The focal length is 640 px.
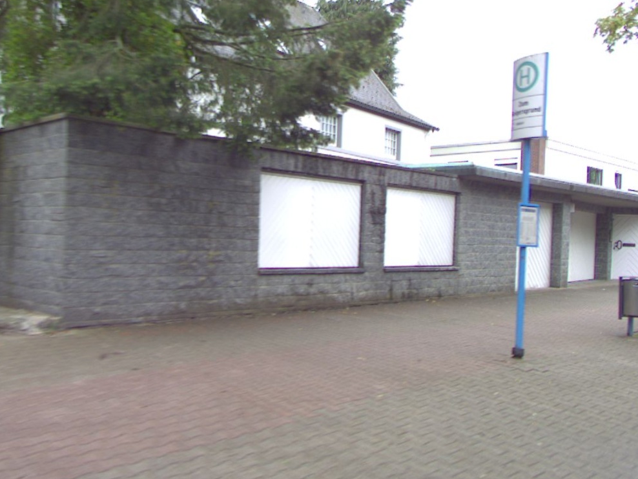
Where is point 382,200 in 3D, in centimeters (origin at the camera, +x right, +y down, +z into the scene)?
(107, -64, 1136)

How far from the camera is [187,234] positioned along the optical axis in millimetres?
8252

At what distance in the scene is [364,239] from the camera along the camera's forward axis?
1106cm

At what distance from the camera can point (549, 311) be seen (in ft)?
39.1

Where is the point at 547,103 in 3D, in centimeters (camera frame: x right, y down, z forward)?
(246, -144, 745)

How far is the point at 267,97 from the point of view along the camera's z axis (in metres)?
7.91

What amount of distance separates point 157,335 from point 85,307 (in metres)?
0.93

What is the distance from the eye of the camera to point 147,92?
715 cm

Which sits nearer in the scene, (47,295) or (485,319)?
(47,295)

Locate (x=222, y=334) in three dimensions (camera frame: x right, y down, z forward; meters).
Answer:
(-1.14, 1.07, 7.41)

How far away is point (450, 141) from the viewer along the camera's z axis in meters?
39.3

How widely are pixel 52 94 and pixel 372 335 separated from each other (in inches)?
190

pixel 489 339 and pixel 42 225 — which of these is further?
pixel 489 339

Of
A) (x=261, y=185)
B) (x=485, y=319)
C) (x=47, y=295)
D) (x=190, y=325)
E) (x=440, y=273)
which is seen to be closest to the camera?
(x=47, y=295)

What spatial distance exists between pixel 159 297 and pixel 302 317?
2185mm

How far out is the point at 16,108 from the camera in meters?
7.58

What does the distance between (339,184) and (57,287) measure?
5.13 m

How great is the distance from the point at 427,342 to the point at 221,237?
9.74 ft

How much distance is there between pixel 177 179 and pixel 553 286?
37.4 feet

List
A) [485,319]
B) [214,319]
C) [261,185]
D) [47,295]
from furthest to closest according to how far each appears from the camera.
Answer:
1. [485,319]
2. [261,185]
3. [214,319]
4. [47,295]

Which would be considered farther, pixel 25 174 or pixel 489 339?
pixel 489 339

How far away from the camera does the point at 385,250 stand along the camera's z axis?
11479mm

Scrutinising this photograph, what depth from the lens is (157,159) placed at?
788 cm
